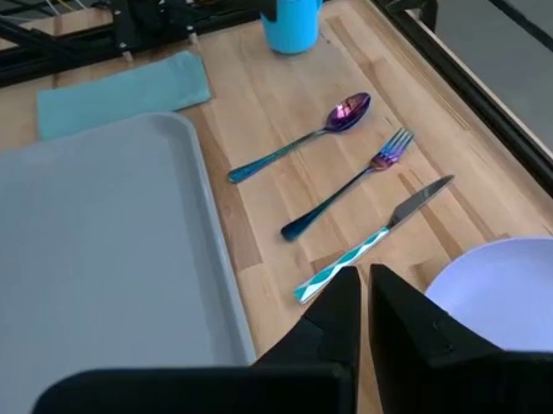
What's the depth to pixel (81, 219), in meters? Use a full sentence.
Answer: Pixel (81, 219) is at a depth of 0.477 meters.
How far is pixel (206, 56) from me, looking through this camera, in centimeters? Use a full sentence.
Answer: From the viewpoint of this photo, pixel (206, 56) is 64.4 centimeters away.
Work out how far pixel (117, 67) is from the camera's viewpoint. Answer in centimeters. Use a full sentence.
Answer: In camera coordinates, pixel (117, 67) has a depth of 65.8 centimeters.
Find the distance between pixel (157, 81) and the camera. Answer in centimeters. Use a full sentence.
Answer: From where the picture was taken, pixel (157, 81) is about 61.3 centimeters away.
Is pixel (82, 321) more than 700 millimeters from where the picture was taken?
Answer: no
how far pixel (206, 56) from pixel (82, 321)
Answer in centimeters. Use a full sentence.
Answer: A straight line from pixel (206, 56) to pixel (82, 321) would be 42.9 centimeters long.
